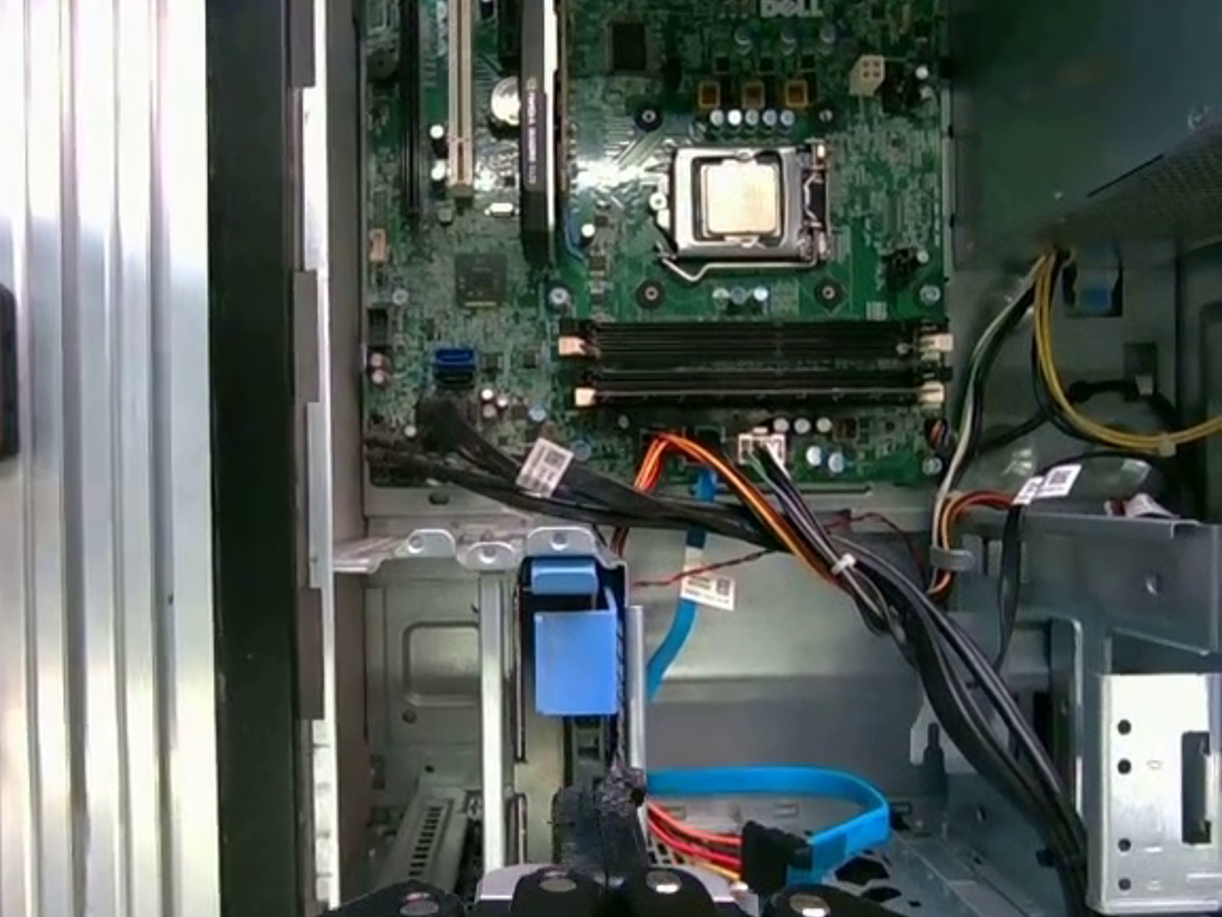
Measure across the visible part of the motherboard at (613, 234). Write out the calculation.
Physical size ≈ 24.3 cm
Edges: (365, 234), (943, 234)
Size in pixels = 943 - 365 = 578 px
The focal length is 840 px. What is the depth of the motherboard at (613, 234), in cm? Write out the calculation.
Depth = focal length * physical size / size in pixels = 840 * 24.3 / 578 = 35.3 cm
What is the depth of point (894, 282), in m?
0.346
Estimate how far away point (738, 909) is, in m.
0.112
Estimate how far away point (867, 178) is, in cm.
35.1
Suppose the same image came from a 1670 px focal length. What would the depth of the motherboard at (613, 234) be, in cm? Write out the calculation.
Depth = focal length * physical size / size in pixels = 1670 * 24.3 / 578 = 70.2 cm
